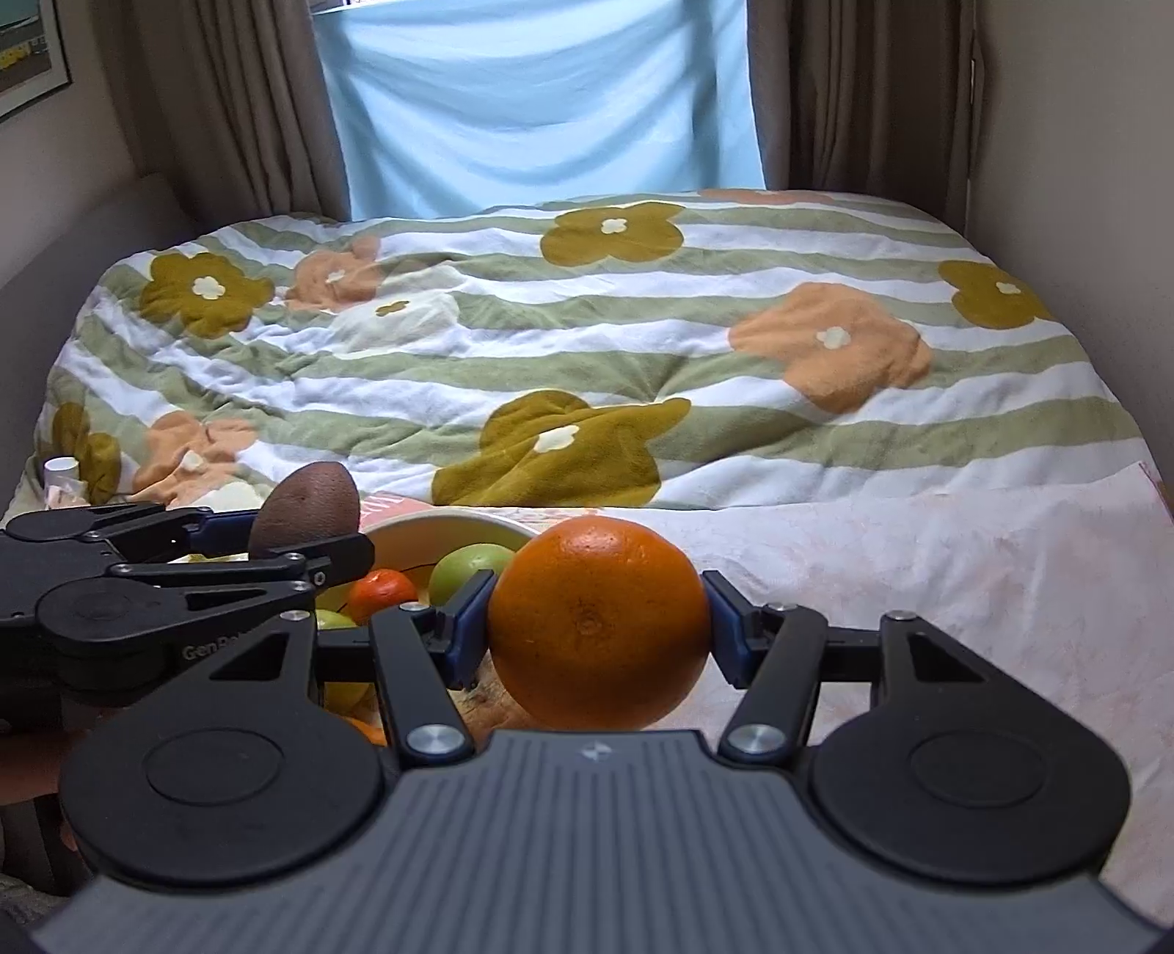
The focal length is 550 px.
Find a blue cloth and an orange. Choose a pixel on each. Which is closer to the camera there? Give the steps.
Blue cloth: at (467, 107), depth ≈ 122.3 cm
Orange: at (596, 610), depth ≈ 10.9 cm
Depths: 10.9 < 122.3
Closer to the camera: orange
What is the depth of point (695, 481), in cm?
58.0
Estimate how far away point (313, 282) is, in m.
1.039
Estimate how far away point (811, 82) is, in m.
1.021
